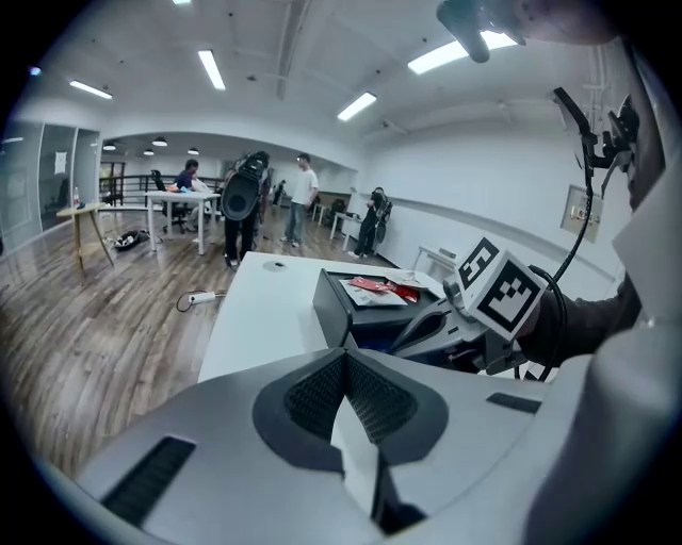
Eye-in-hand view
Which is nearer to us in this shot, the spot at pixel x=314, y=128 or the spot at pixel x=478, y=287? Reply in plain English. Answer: Weighing the spot at pixel x=314, y=128 against the spot at pixel x=478, y=287 for camera distance, the nearer is the spot at pixel x=478, y=287.
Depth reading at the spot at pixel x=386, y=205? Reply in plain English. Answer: Along the camera's viewing axis, the spot at pixel x=386, y=205 is 300 centimetres out.
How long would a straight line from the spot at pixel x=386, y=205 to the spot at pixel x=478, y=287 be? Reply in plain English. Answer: The distance of the spot at pixel x=386, y=205 from the spot at pixel x=478, y=287 is about 324 centimetres.
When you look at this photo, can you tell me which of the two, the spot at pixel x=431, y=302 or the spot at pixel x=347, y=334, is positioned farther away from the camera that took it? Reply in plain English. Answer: As for the spot at pixel x=431, y=302 and the spot at pixel x=347, y=334, the farther away is the spot at pixel x=431, y=302.
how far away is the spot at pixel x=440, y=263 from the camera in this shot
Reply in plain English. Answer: The spot at pixel x=440, y=263 has a depth from the camera of 203 centimetres.
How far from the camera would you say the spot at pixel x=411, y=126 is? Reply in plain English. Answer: Seen from the camera, the spot at pixel x=411, y=126 lies at a depth of 254 centimetres.
